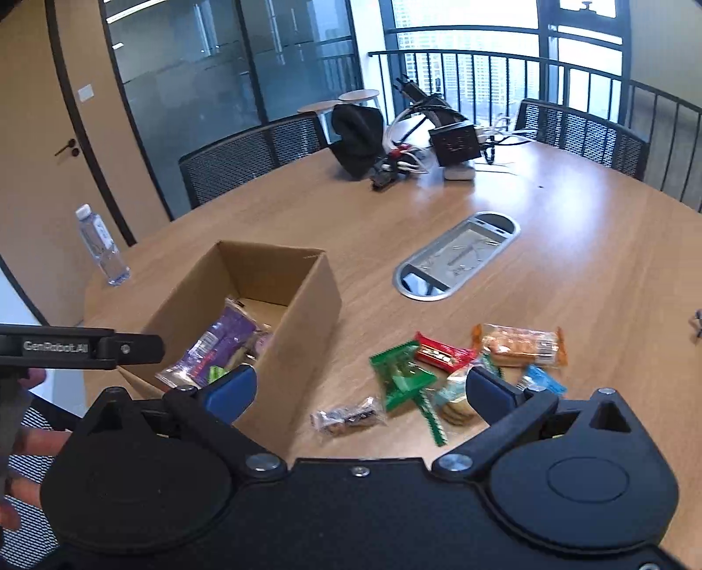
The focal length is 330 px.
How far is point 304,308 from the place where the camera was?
0.985 feet

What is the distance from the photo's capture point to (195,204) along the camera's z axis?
85.5cm

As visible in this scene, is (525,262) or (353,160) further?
(353,160)

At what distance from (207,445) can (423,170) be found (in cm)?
66.7

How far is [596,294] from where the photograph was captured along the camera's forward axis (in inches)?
14.23

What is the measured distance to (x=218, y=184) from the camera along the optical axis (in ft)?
2.881

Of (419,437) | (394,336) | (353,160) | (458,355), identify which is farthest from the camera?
(353,160)

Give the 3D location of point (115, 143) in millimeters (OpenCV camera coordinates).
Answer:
(-1411, -853, 1365)

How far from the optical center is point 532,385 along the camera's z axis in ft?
0.901

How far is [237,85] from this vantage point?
66.23 inches

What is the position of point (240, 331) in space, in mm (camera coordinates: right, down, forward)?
(-133, 46, 348)

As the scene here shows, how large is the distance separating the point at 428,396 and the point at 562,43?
1.952 m

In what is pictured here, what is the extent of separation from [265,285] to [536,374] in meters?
0.330

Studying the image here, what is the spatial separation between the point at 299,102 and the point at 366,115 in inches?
66.51

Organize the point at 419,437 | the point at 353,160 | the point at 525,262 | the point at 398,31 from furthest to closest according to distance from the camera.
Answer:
the point at 398,31, the point at 353,160, the point at 525,262, the point at 419,437

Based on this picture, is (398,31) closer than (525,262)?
No

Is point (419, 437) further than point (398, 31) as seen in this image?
No

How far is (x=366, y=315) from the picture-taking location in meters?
0.400

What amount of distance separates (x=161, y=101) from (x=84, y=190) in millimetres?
702

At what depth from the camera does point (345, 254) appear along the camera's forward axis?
1.635 ft

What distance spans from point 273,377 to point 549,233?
471 millimetres

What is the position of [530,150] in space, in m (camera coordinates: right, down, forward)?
(0.456, -0.372, 0.732)

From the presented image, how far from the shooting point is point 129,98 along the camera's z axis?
4.249ft
